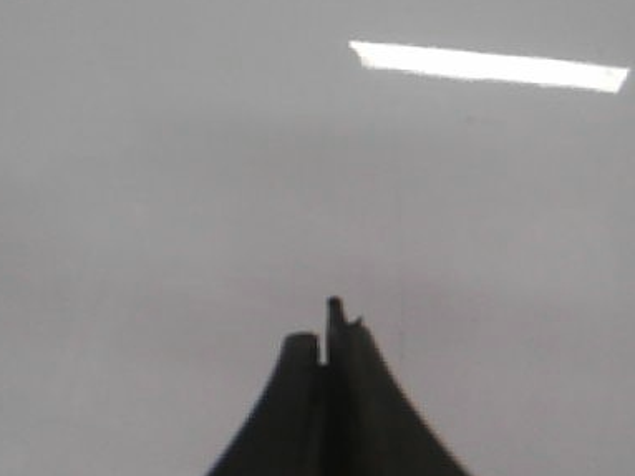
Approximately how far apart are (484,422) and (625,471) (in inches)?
2.08

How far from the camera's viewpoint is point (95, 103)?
0.334m

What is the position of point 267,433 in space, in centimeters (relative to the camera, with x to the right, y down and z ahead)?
(-0.5, 2.0, 8.7)

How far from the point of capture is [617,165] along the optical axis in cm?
31.1

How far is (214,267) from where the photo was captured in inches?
12.98

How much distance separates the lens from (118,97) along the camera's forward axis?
33.3 centimetres

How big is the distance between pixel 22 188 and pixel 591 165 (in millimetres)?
229

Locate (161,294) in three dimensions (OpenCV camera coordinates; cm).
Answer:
(-6.3, 2.3, 33.3)

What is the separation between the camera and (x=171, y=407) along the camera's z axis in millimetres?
332

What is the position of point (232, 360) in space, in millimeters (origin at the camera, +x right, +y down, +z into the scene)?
(-33, 48, 329)

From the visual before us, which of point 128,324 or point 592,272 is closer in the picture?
point 592,272

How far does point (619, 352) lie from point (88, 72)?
0.236 metres

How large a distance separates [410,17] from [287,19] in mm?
49

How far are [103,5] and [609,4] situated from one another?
202mm

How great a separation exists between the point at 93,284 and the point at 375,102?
0.447ft

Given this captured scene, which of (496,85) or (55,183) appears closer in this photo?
(496,85)

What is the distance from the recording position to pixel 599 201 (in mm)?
312

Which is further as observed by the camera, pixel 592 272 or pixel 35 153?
pixel 35 153

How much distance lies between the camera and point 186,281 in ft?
1.087

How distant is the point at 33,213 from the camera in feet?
1.111

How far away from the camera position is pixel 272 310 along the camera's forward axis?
1.072ft
